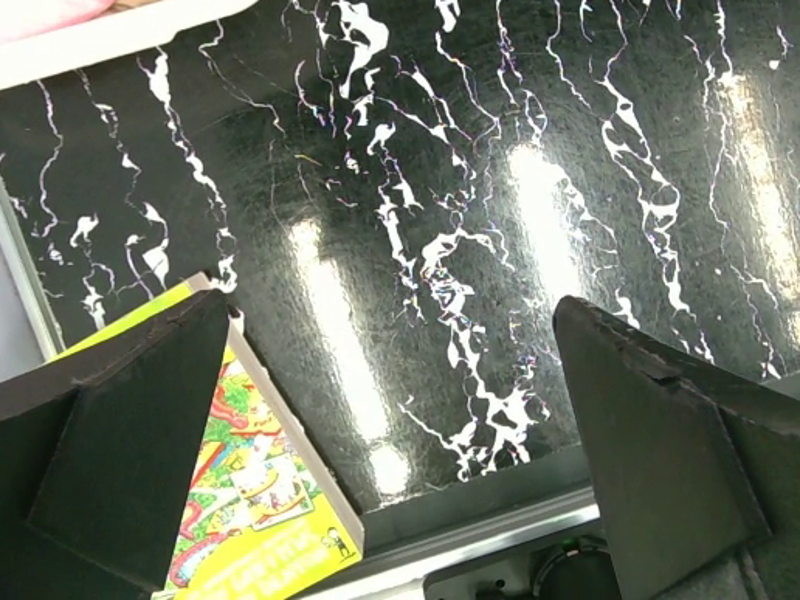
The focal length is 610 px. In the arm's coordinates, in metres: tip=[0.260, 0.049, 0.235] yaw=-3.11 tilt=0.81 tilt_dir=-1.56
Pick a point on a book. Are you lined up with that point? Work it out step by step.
Book: pixel (270, 526)
Spot straight below the gripper: (385, 245)
Offset right in the image: about -0.066 m
Offset up in the image: about -0.167 m
Image right, in the arm's axes = (cos(yaw), sin(yaw)) = (cos(-3.11), sin(-3.11)) = (-1.000, -0.032)
Image up, in the arm's axes = (-sin(yaw), cos(yaw)) = (0.032, -1.000)
Move = offset right * image right + offset up * image up = -0.066 * (-1.000, -0.032) + (-0.167) * (0.032, -1.000) = (0.061, 0.169) m
Goal = tip + move = (0.260, 0.049) + (0.061, 0.169) = (0.321, 0.218) m
Distance to move = sqrt(0.061^2 + 0.169^2) = 0.180 m
Lined up (within 0.02 m)? 0.180 >= 0.02, so no
